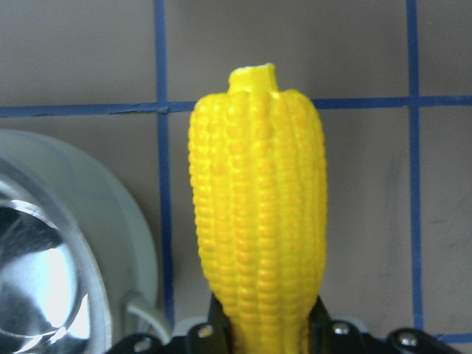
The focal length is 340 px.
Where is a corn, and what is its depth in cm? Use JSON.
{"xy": [256, 140], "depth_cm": 11.0}
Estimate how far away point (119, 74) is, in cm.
32.1
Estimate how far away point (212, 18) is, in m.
0.321
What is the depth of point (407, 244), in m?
0.332
